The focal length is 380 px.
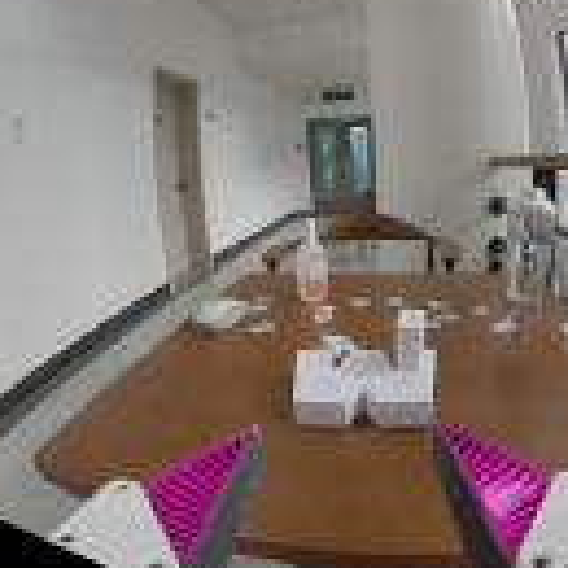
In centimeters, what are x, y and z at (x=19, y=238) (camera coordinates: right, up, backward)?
(-154.0, 25.4, -177.7)

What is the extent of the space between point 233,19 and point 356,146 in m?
3.644

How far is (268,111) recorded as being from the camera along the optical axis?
5.988 metres

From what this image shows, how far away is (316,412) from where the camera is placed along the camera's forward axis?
35.1 centimetres

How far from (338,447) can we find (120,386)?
0.301 metres

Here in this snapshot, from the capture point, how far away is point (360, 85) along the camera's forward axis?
6426mm

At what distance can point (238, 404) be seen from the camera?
0.413 metres

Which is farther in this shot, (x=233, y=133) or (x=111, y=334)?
(x=233, y=133)

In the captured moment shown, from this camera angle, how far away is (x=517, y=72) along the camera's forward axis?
1.397 metres

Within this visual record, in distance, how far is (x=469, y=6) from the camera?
128.3 centimetres

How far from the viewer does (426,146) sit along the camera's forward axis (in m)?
1.545

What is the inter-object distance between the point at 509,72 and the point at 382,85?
64.0 centimetres

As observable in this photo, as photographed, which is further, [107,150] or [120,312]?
[120,312]

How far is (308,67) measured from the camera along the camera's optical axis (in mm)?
5279

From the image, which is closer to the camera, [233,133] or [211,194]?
[211,194]

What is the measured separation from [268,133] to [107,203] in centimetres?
408.6

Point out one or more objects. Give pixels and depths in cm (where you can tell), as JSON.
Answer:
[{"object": "long reddish-brown wooden table", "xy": [176, 412], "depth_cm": 40.2}, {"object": "grey door", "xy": [181, 172], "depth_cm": 390.0}, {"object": "clear bottle", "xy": [312, 268]}]

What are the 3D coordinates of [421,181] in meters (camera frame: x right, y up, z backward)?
(0.608, 0.466, -1.598)
